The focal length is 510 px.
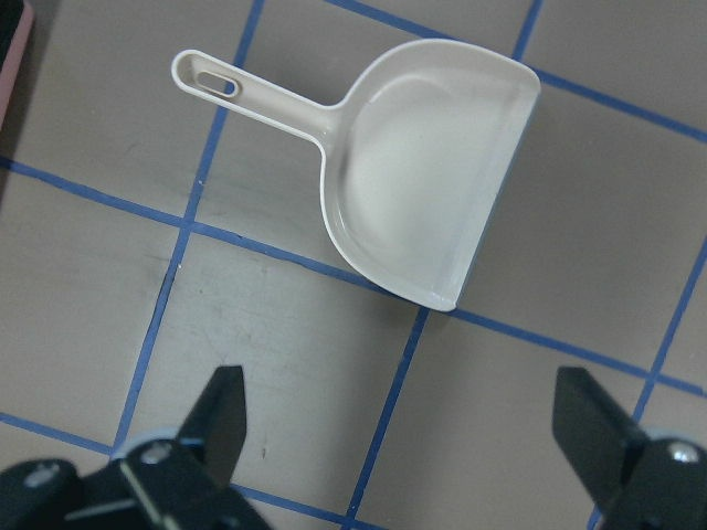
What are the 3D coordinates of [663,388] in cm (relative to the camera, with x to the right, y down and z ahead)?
(30.2, 12.4, 50.5)

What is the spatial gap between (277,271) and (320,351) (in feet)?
0.285

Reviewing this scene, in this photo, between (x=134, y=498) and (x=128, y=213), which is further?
(x=128, y=213)

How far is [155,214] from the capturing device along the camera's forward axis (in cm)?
47.2

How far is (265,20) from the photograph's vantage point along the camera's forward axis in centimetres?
47.4

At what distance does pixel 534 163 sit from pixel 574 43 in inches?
4.75

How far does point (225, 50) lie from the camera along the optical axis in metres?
0.472

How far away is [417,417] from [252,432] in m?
0.158

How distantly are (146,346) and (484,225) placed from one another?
338 mm

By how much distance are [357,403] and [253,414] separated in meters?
0.099

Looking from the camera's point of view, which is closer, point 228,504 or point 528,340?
point 228,504

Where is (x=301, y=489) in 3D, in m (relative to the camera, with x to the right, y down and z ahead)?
(-0.055, 0.217, 0.489)

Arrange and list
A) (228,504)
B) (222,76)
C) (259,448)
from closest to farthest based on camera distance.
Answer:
(228,504) → (222,76) → (259,448)

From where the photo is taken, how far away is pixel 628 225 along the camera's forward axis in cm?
49.9

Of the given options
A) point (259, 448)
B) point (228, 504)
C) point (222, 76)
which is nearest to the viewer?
point (228, 504)

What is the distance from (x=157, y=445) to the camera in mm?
99

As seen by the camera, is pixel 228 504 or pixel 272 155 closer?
pixel 228 504

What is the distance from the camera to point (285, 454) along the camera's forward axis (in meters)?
0.487

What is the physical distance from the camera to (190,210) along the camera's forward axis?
18.68 inches

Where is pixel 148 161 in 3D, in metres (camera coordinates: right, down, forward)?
(-0.193, -0.093, 0.470)

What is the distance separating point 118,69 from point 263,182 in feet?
0.545

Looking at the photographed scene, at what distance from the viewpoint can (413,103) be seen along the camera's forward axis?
1.587ft

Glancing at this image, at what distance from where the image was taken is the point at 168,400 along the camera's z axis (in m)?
0.478
